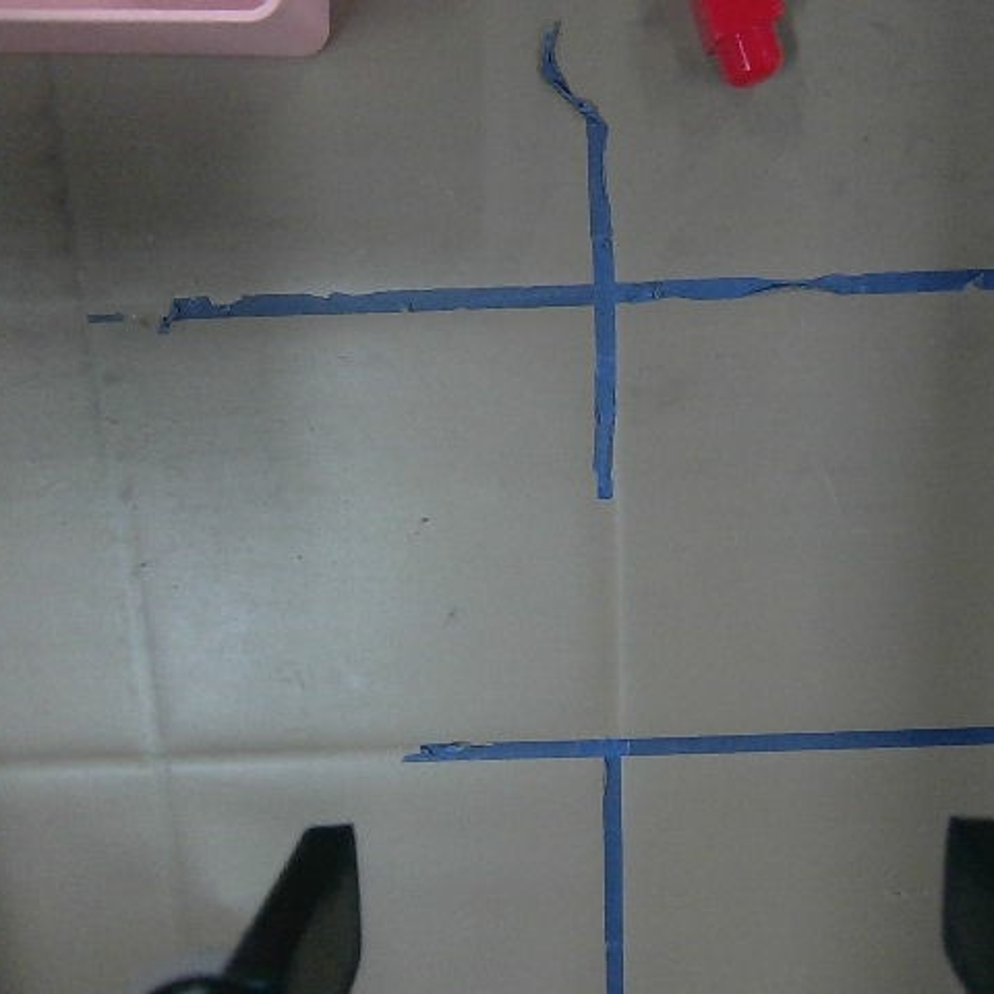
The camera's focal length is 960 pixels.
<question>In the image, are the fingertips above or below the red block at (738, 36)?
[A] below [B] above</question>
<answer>[A] below</answer>
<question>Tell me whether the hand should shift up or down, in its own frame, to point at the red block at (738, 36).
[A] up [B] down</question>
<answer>[A] up</answer>
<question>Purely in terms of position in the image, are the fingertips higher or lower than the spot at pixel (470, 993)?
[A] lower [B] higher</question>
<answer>[B] higher</answer>
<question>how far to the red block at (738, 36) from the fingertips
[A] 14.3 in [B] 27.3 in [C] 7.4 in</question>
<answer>[A] 14.3 in</answer>
